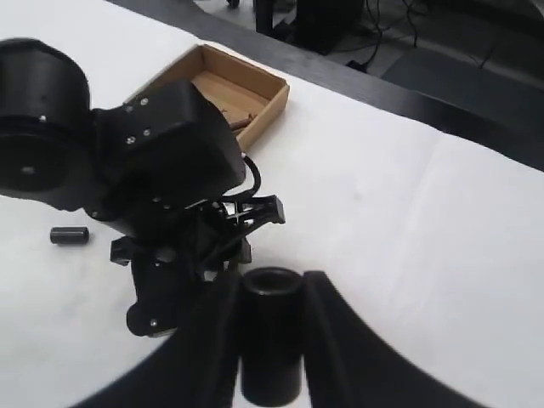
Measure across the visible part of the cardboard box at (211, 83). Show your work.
Physical span: about 16.0 cm
Opposite edges: (175, 61), (274, 121)
Apparent span = sqrt((274 - 175)^2 + (121 - 61)^2) = 116 px
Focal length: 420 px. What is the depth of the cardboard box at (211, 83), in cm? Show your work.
Distance = focal length * physical span / apparent span = 420 * 16.0 / 116 = 57.9 cm
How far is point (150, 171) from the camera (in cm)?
24.1
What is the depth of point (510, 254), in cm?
46.2
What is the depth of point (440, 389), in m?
0.065
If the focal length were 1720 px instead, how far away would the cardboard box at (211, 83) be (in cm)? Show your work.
Distance = focal length * physical span / apparent span = 1720 * 16.0 / 116 = 237.2 cm
